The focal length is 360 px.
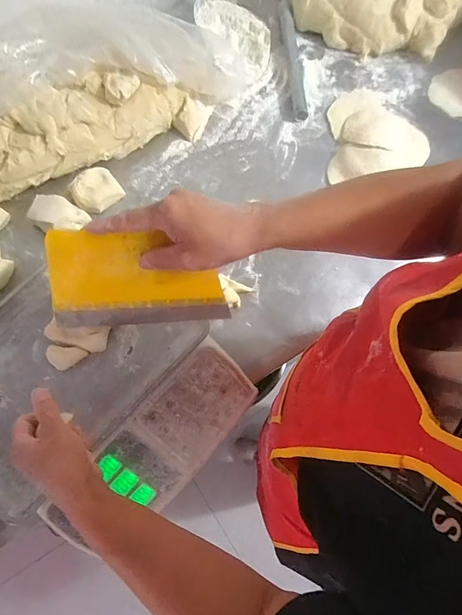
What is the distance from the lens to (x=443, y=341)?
247mm

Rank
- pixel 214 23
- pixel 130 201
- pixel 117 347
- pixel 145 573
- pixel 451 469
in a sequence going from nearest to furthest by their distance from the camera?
pixel 451 469 → pixel 145 573 → pixel 117 347 → pixel 130 201 → pixel 214 23

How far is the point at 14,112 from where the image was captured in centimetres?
62.8

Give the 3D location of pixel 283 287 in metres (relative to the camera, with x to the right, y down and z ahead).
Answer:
(0.085, -0.027, 0.617)

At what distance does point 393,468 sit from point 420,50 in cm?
86.9

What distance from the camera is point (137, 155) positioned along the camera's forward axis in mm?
718

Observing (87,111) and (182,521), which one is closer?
(87,111)

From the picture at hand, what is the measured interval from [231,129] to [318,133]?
0.166 meters

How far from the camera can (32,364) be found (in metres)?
0.465

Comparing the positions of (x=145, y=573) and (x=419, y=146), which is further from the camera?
(x=419, y=146)

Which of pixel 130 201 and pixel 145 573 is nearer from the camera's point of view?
pixel 145 573

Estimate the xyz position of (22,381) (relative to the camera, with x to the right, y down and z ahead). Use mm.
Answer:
(-275, 100, 456)

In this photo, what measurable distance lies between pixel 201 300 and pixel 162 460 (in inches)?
9.16

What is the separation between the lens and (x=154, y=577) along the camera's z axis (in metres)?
0.276

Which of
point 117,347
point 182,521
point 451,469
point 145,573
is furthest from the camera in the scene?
point 182,521

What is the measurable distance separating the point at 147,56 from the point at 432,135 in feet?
1.745

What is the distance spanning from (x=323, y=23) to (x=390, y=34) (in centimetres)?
13.2

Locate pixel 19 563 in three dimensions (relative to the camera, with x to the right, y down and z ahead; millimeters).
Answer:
(-708, 859, 1089)

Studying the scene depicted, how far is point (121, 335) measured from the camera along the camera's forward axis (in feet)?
1.592

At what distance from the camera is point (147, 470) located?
466mm

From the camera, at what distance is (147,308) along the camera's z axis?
412 mm

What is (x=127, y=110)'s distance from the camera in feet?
2.230

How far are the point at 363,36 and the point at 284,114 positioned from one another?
9.24 inches
